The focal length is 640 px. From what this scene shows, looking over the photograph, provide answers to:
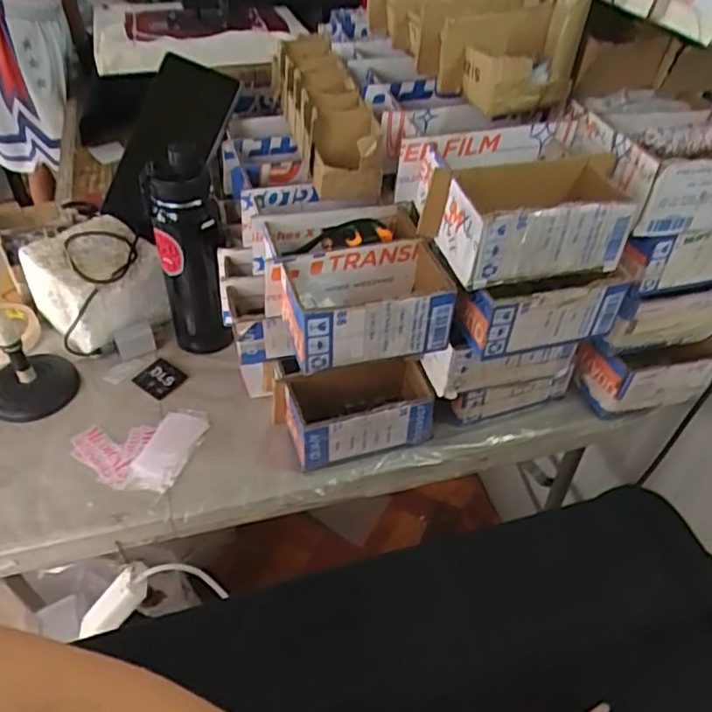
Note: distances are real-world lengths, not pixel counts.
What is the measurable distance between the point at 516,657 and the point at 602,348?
0.420 metres

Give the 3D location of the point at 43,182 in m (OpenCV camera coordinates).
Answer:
(-0.999, -0.555, 2.048)

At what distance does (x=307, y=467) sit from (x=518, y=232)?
357 millimetres

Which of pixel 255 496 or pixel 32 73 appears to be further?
pixel 32 73

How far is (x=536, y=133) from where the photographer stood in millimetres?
690

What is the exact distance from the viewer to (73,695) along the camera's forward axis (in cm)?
28.1

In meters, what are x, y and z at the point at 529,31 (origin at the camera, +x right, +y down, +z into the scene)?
(0.192, -0.359, 0.707)

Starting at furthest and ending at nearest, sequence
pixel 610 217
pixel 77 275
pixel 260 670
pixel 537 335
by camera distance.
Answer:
pixel 77 275 > pixel 537 335 > pixel 610 217 > pixel 260 670

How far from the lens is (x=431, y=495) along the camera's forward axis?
5.315 feet

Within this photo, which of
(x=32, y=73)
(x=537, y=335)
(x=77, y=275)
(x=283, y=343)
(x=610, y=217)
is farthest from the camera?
(x=32, y=73)

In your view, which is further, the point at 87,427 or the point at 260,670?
the point at 87,427

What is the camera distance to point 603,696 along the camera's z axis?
43.6 centimetres

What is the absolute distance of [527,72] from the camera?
0.667m

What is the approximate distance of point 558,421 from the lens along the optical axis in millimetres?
823

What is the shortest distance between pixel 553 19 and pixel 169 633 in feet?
2.264

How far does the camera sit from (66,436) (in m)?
0.787

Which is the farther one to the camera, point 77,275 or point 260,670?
point 77,275

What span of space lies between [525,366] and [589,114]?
0.283 meters

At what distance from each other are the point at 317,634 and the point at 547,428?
46.3 cm

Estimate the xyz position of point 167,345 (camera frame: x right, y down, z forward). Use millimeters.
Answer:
(-269, -16, 914)

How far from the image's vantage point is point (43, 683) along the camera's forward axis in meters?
0.276

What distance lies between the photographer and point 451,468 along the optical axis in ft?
2.598

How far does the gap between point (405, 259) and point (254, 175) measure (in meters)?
0.242
